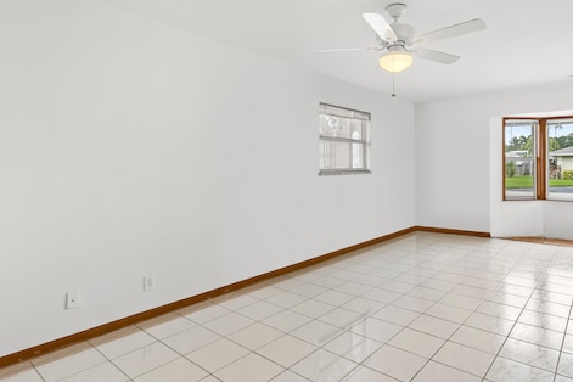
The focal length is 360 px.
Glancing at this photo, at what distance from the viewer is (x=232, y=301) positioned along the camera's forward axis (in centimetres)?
366

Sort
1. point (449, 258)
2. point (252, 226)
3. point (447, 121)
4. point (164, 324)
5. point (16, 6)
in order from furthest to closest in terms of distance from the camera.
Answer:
point (447, 121) → point (449, 258) → point (252, 226) → point (164, 324) → point (16, 6)

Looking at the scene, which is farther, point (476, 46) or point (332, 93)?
point (332, 93)

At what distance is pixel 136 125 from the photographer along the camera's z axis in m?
3.15

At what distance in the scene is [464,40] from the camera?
332 centimetres

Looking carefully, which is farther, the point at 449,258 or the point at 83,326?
the point at 449,258

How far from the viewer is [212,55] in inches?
141

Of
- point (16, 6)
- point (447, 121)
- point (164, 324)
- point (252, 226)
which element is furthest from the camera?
point (447, 121)

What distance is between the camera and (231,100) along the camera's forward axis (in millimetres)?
3788

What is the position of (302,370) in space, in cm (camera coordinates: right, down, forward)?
(11, 113, 239)

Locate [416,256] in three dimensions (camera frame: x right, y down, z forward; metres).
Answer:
(1.86, 0.92, 5.05)

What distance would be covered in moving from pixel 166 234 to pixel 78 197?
2.51 ft

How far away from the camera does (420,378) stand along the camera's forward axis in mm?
2214

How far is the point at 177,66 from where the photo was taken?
3.35m

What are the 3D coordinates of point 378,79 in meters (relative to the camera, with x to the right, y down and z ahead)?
(1.31, -1.57, 4.92)

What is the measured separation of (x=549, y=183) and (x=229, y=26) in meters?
6.11

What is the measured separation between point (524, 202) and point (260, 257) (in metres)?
4.93

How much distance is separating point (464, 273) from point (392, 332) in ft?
6.17

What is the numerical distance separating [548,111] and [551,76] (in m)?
0.91

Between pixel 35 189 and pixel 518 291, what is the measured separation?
4.29m

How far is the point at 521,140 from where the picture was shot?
20.1 ft

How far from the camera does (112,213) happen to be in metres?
3.06
